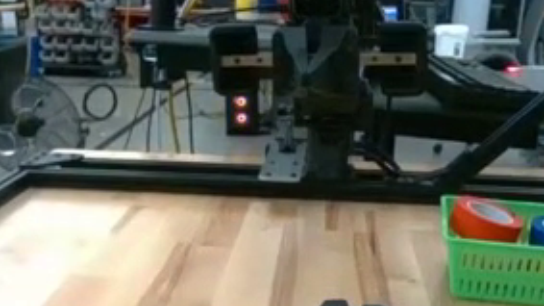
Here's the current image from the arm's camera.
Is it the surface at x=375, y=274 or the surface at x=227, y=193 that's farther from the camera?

the surface at x=227, y=193

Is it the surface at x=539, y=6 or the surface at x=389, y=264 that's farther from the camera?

the surface at x=539, y=6

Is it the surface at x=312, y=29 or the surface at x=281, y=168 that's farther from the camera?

the surface at x=281, y=168

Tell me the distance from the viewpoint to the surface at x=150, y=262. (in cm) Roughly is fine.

61 centimetres

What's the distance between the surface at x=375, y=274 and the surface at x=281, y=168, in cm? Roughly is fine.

29 centimetres

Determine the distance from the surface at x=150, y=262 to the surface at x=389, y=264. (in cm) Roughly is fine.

24 centimetres

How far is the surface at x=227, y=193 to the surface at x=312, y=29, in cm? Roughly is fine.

33 centimetres

